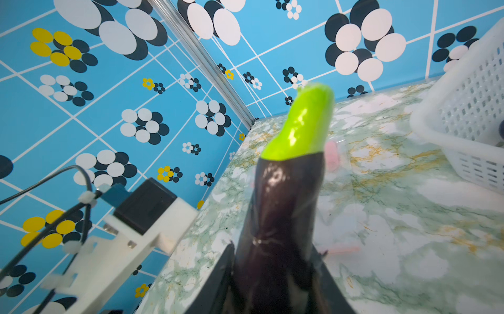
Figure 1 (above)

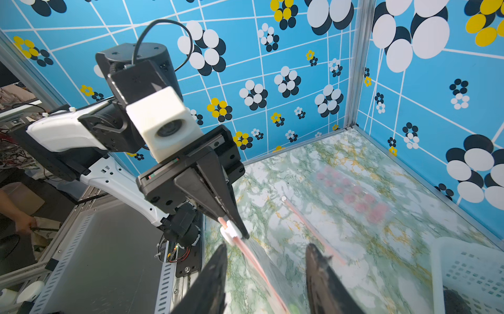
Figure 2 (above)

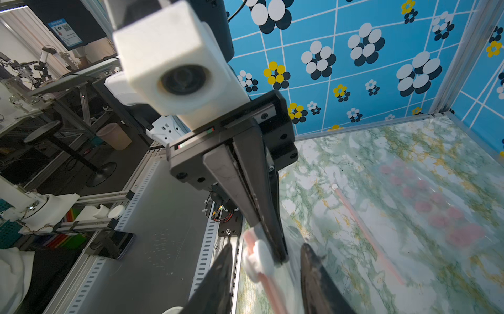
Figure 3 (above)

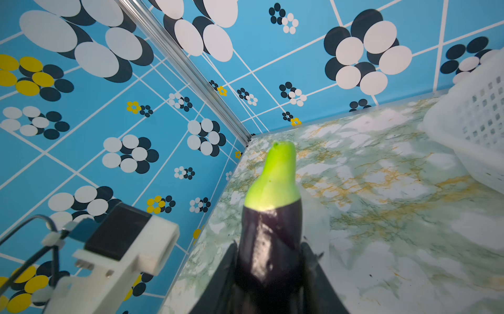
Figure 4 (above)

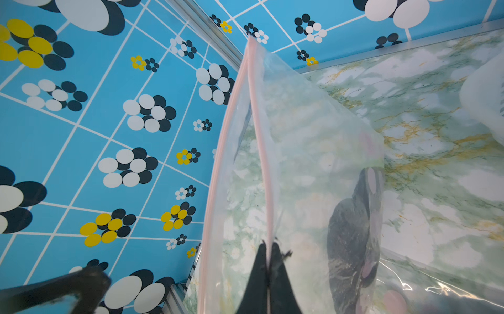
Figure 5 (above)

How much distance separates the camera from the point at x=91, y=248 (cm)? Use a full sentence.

The depth of the point at x=91, y=248 is 40.7 centimetres.

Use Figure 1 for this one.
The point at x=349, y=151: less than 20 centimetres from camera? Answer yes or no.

no

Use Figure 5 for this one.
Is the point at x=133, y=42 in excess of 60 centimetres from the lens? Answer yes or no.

no

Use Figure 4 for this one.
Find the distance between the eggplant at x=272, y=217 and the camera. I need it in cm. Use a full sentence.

The eggplant at x=272, y=217 sits 7.4 centimetres from the camera.

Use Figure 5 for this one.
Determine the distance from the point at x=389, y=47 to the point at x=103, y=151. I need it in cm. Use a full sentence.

distance from the point at x=389, y=47 to the point at x=103, y=151 is roughly 68.1 centimetres

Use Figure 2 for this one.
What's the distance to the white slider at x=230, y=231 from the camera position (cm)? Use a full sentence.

The white slider at x=230, y=231 has a depth from the camera of 14.4 centimetres.

